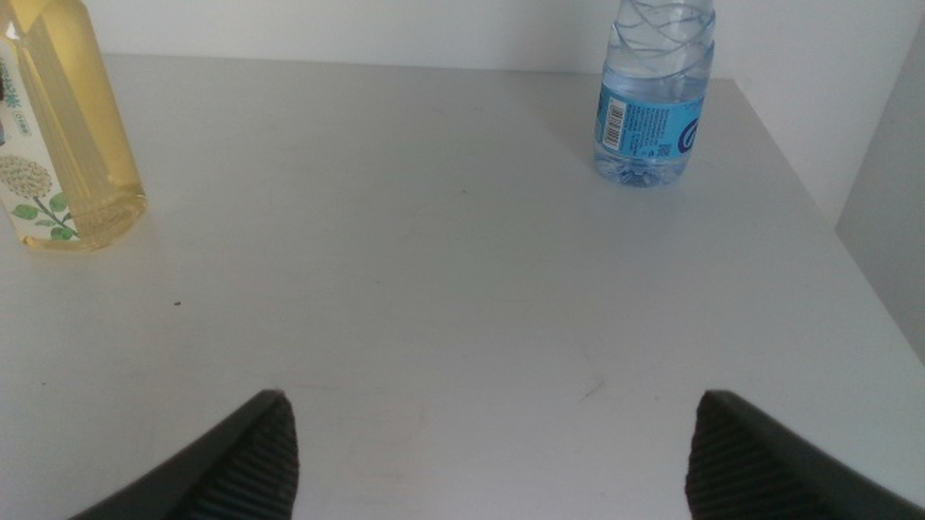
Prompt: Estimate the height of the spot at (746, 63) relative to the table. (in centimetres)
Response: 2.0

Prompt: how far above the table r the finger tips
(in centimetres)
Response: 13.3

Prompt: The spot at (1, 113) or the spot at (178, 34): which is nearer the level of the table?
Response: spot at (178, 34)

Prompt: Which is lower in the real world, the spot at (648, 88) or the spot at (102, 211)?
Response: spot at (102, 211)

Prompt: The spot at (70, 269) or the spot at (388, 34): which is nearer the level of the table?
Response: spot at (70, 269)

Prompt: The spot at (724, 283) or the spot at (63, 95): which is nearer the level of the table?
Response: spot at (724, 283)

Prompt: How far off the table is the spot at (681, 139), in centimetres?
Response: 3.9

